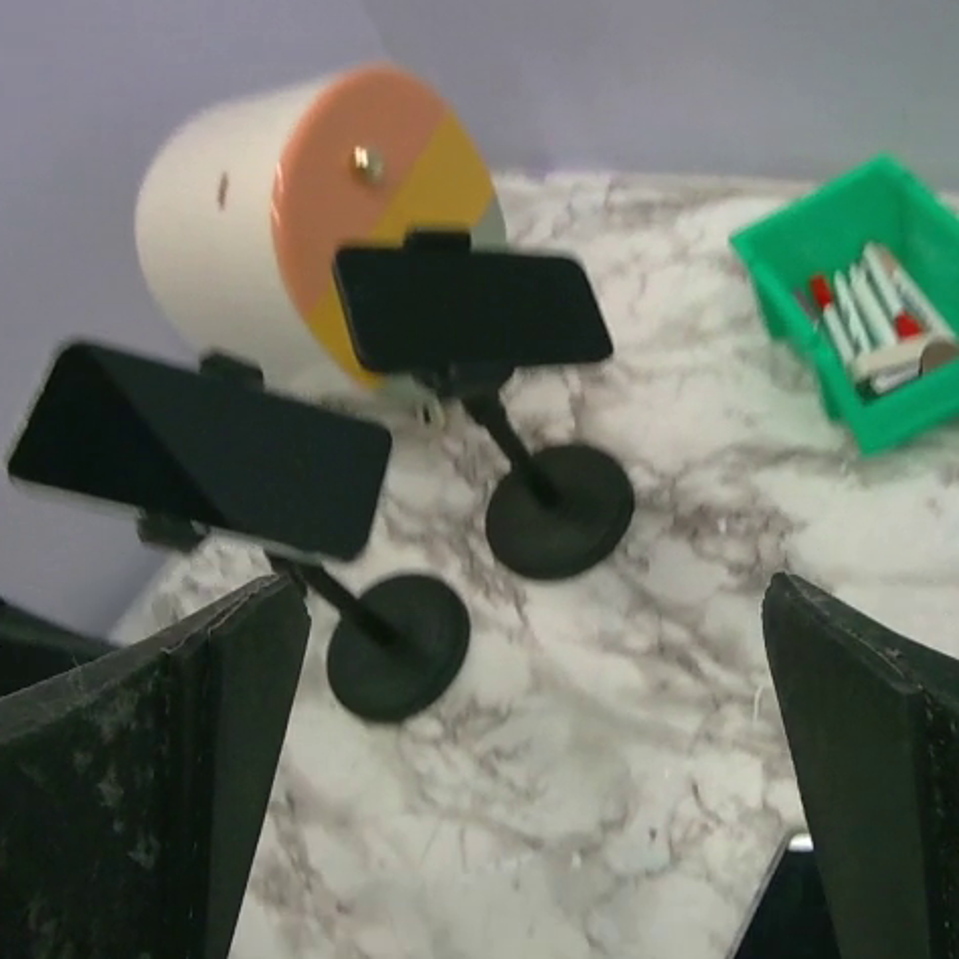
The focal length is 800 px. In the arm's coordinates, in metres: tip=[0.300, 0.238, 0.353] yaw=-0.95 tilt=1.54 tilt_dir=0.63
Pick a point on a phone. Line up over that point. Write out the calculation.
Phone: at (425, 308)
Spot straight below the gripper: (798, 909)
Gap right in the image ~ -0.097 m
Gap up in the image ~ 0.230 m
Image right, in the arm's axes = (cos(yaw), sin(yaw)) = (cos(-0.95), sin(-0.95)) = (0.582, -0.813)
Image up, in the arm's axes = (-sin(yaw), cos(yaw)) = (0.813, 0.582)
Move = gap right * image right + gap up * image up = -0.097 * (0.582, -0.813) + 0.230 * (0.813, 0.582) = (0.131, 0.213) m
Goal = tip + move = (0.300, 0.238) + (0.131, 0.213) = (0.431, 0.451) m
Length of the move = sqrt(0.131**2 + 0.213**2) = 0.250 m
Lined up before moving (within 0.02 m)? 0.250 >= 0.02, so no
